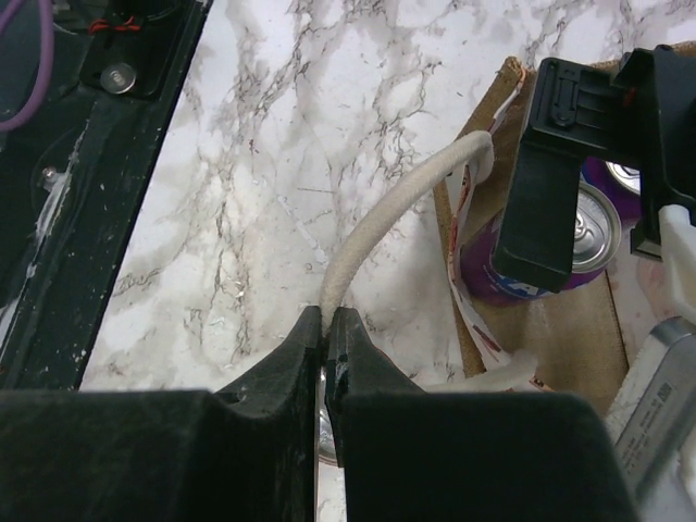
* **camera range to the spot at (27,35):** 15 inches
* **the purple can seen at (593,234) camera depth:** 9 inches
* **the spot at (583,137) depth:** 5 inches
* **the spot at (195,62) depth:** 15 inches
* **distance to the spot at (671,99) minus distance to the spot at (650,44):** -11 inches
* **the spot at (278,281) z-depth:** 13 inches
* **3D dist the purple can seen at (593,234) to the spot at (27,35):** 19 inches
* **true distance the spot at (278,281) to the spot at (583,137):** 10 inches
